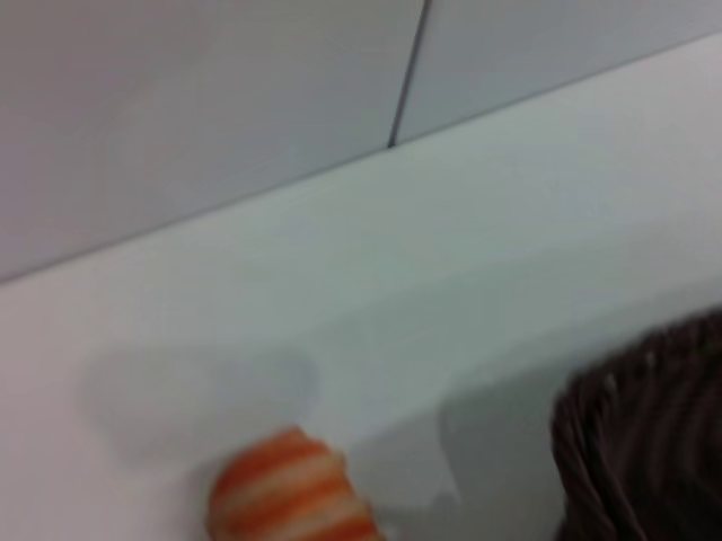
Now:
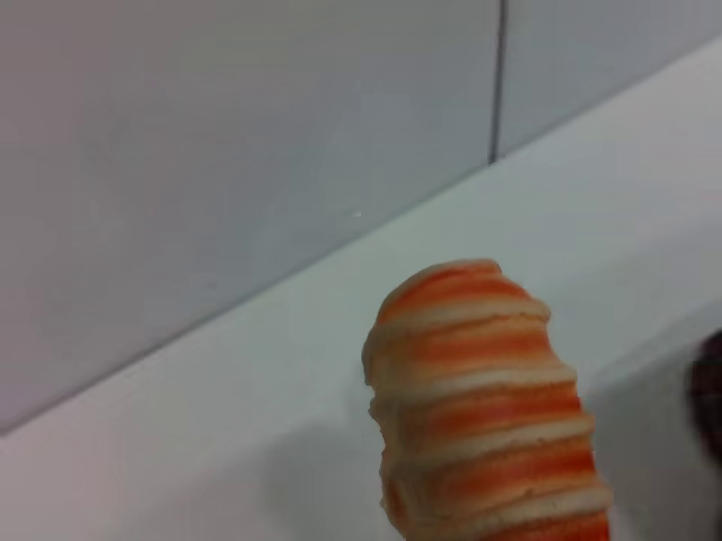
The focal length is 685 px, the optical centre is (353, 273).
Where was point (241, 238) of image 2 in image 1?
[124, 194]
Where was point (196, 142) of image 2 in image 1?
[93, 87]
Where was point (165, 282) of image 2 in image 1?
[29, 227]
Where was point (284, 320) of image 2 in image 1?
[157, 287]
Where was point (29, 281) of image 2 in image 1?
out of view
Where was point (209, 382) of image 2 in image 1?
[63, 342]
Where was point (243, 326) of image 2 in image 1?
[110, 286]
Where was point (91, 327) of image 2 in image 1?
out of view
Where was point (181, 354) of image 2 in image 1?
[34, 306]
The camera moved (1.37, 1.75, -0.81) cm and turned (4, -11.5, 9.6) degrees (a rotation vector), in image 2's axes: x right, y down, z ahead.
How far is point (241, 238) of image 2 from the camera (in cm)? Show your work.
In image 1: (124, 194)
Lens distortion: small
Corrected for the turn = (124, 194) rotated by (-4, 11.5, -9.6) degrees = (264, 271)
Disparity in y = 271 - 238 = 33 px
Pixels from centre = 271 - 273 = -2 px
Depth = (focal length * move down - pixels from centre * move ahead) / disparity = (685 * 1.75 - (-2) * (-0.81)) / 33 = (1198.75 - 1.62) / 33 = 1197.13 / 33 = 36.3 cm
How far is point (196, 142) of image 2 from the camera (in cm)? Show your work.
In image 1: (93, 87)
Lens distortion: small
Corrected for the turn = (93, 87) rotated by (-4, 11.5, -9.6) degrees = (222, 178)
Disparity in y = 178 - 142 = 36 px
Pixels from centre = 178 - 273 = -95 px
Depth = (focal length * move down - pixels from centre * move ahead) / disparity = (685 * 1.75 - (-95) * (-0.81)) / 36 = (1198.75 - 76.95) / 36 = 1121.8 / 36 = 31.2 cm
